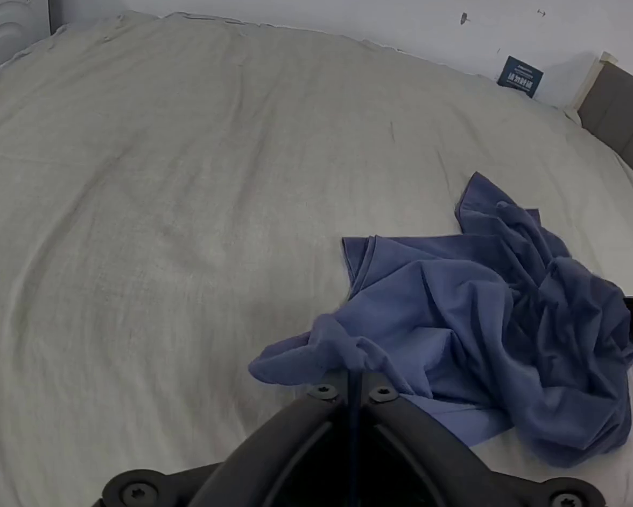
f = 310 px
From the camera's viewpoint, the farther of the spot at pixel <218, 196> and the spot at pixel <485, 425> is the spot at pixel <218, 196>.
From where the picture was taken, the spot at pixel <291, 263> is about 23cm away.
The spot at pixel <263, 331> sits 19cm from the camera.
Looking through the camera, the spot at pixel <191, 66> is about 44cm away.
